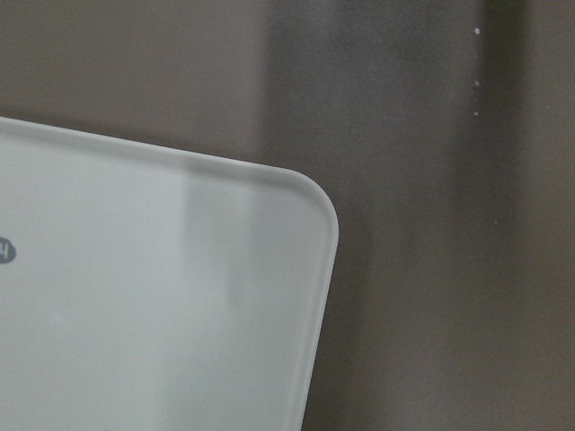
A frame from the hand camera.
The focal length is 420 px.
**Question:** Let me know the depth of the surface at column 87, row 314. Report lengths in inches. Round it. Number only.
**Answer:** 10

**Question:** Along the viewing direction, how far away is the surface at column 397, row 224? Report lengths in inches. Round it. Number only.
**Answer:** 9

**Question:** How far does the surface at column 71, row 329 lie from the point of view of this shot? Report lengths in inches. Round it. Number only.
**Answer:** 10

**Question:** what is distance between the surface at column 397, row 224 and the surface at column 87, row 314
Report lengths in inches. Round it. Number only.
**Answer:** 7

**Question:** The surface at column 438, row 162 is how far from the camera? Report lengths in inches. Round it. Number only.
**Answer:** 9

